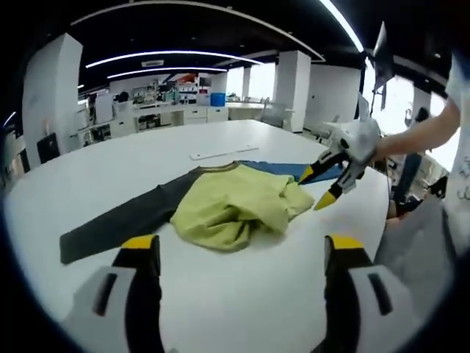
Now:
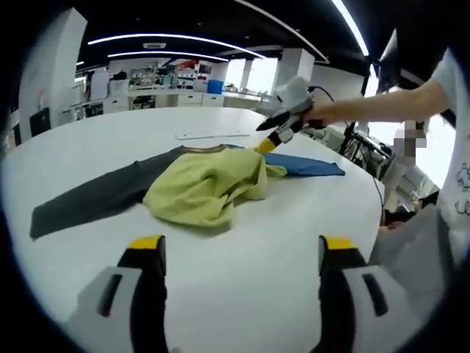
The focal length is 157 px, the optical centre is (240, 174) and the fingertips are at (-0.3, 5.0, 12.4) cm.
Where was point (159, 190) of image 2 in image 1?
[185, 211]
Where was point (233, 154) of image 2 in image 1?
[247, 170]
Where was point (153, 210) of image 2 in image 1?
[181, 231]
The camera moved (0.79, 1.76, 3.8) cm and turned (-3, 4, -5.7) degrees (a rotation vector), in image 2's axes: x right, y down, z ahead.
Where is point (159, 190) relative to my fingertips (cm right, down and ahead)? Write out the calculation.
Same point in image 1: (185, 211)
Lens distortion: too large to triangulate
Depth by eye ≈ 24.8 cm
Right of the camera ≈ -14.3 cm
Down from the camera ≈ 2.7 cm
From the fingertips = (right, down, depth) - fingertips = (-14.3, 2.7, 24.8) - (-0.3, 5.0, 12.4) = (-14.0, -2.3, 12.4) cm
Would the fingertips close on that exact spot? no
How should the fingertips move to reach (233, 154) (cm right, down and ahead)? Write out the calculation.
Same point in image 1: (247, 170)
Lens distortion: small
Corrected for the turn = (247, 170) rotated by (3, -4, 5.7) degrees = (237, 162)
Shift in y = 162 - 154 = 8 px, too small to triangulate
Depth by eye ≈ 28.9 cm
Right of the camera = (x - centre x) · depth / focal length = (233 - 240) · 28.9 / 157 = -1.3 cm
Down from the camera = (y - centre y) · depth / focal length = (154 - 174) · 28.9 / 157 = -3.7 cm
From the fingertips = (right, down, depth) - fingertips = (-1.3, -3.7, 28.9) - (-0.3, 5.0, 12.4) = (-1.0, -8.7, 16.5) cm
Would the fingertips close on that exact spot? no
